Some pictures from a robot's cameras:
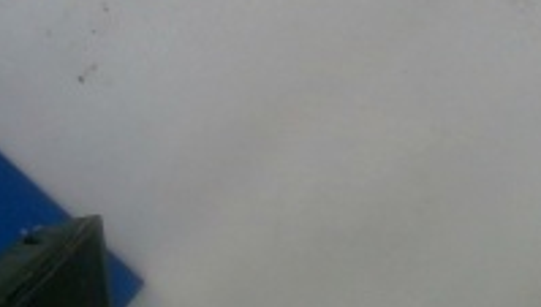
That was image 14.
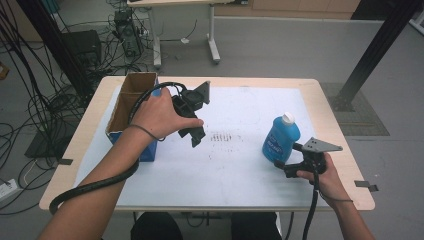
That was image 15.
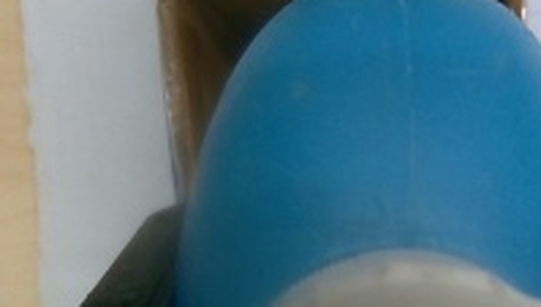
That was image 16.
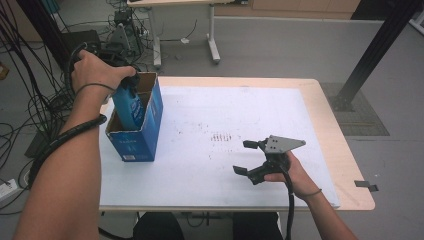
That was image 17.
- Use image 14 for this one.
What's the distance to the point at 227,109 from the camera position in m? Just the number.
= 0.276
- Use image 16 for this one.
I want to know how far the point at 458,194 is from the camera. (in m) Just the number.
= 0.069
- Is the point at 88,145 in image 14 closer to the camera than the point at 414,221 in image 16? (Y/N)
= N
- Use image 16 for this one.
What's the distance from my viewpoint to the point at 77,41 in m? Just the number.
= 0.353
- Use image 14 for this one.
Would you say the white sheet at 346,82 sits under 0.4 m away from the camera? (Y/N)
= Y
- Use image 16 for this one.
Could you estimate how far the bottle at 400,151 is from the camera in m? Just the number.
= 0.072
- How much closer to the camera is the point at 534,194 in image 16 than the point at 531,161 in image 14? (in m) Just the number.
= 0.202
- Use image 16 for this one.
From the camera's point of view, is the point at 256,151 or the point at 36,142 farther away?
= point at 36,142
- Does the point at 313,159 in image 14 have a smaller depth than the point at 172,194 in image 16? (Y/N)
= Y
